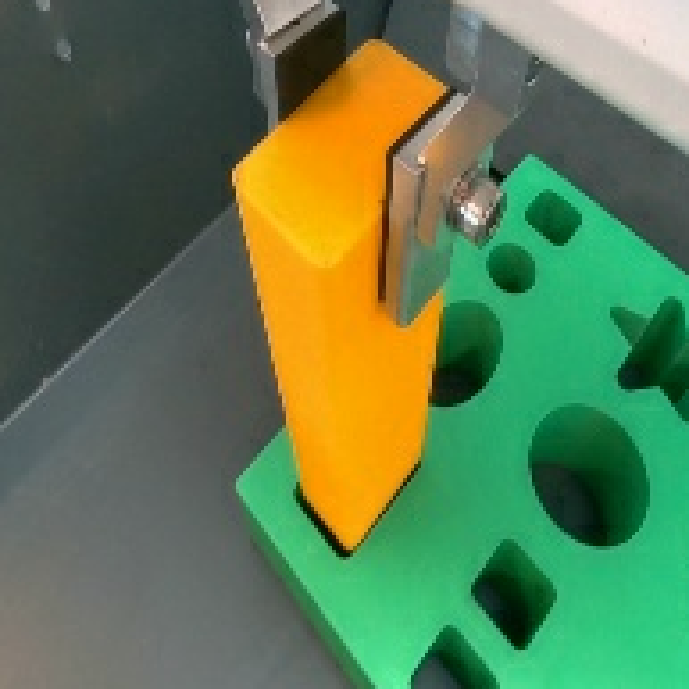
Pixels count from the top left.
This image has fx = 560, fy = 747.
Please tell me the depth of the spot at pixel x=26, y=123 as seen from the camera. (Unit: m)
The spot at pixel x=26, y=123 sits about 0.279 m away.
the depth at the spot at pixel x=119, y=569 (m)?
I'd estimate 0.284 m.
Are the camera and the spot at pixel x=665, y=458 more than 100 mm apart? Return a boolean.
true
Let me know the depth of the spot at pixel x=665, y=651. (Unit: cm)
Maybe 22.4 cm.
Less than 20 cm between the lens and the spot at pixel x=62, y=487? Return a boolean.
false
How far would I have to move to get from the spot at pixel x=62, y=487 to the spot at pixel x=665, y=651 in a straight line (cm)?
That's roughly 29.8 cm.
